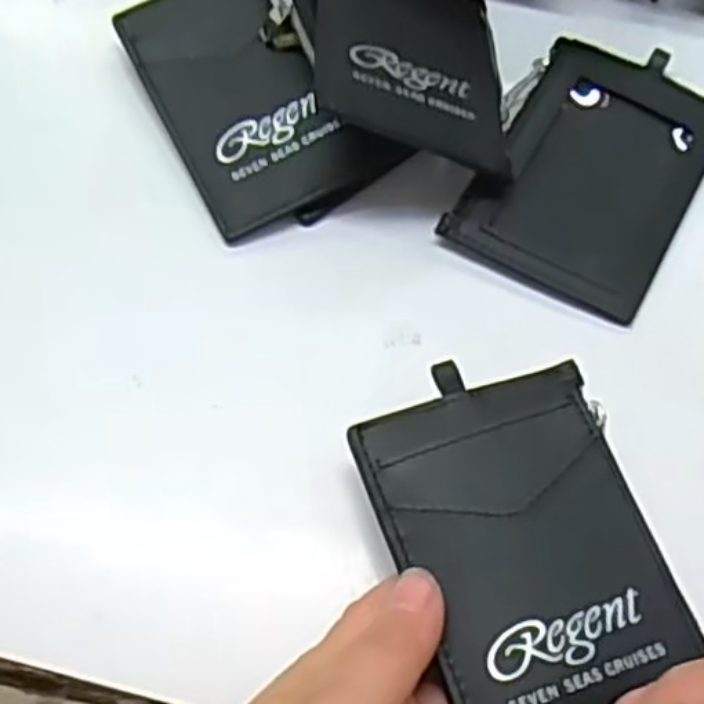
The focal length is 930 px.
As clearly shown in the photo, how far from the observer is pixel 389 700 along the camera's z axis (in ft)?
0.679

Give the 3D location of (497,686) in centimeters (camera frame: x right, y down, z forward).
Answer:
(3.7, 8.5, 23.1)

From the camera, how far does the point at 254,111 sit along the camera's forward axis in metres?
0.341

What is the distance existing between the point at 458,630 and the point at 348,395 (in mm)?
89

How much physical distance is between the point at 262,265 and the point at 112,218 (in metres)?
0.057

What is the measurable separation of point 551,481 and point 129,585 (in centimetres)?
12.5

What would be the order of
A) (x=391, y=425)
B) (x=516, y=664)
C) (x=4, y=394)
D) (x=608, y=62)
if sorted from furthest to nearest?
(x=608, y=62) > (x=4, y=394) > (x=391, y=425) > (x=516, y=664)

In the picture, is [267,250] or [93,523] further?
[267,250]

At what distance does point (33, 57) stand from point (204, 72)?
7.2 centimetres

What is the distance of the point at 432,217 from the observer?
1.078 ft

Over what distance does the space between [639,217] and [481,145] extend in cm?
6.3

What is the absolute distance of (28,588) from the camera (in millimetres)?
269

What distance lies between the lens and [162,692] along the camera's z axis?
0.840 feet

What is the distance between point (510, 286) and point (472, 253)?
0.70 inches

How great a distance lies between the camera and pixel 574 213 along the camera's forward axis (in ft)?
1.068

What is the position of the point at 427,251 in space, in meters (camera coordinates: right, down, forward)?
(0.026, -0.035, 0.323)

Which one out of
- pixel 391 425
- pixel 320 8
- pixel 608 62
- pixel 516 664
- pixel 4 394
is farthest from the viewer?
pixel 608 62

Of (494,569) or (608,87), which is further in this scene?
(608,87)

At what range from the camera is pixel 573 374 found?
28.1cm

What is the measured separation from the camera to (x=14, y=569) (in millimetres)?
272

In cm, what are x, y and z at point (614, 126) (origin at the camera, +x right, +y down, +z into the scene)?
(9.8, -8.4, 34.6)

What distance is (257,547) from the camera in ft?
0.906

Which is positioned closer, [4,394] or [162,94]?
[4,394]
